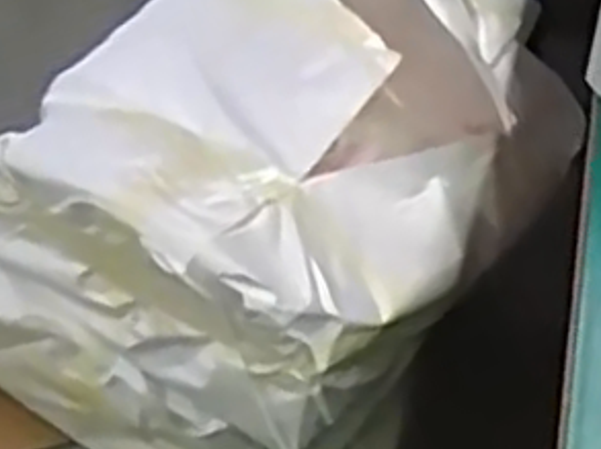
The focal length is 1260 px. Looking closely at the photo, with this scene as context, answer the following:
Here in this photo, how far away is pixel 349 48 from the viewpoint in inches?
54.10

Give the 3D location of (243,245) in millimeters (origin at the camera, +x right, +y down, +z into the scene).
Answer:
(-54, 19, 1193)

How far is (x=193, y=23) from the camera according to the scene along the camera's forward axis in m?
1.394

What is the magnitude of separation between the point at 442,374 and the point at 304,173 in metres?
0.328

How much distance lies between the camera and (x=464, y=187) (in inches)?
50.41

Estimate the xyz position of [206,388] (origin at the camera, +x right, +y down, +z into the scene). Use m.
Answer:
(-0.089, 0.154, 1.198)

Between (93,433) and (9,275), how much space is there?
0.625 ft

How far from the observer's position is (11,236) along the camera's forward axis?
1287mm

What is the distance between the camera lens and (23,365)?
1345mm

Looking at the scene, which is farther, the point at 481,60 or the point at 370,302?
the point at 481,60

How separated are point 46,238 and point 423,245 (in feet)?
1.231

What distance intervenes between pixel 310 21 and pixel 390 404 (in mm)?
435

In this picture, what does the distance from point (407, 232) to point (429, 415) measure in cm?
27.3

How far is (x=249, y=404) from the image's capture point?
3.881 feet

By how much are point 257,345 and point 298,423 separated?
0.283ft

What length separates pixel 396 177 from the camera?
1280 mm

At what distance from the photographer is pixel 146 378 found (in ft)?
4.033

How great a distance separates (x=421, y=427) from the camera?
144.1cm

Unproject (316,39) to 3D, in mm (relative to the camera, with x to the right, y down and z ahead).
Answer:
(18, -202, 1378)
